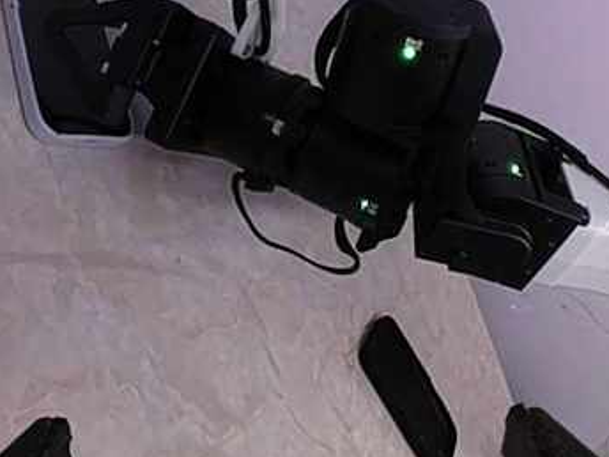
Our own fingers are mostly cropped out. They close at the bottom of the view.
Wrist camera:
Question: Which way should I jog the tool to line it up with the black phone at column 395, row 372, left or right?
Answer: right

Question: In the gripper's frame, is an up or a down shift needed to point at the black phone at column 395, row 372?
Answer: down

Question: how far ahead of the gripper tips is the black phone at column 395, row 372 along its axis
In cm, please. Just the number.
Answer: 30.3

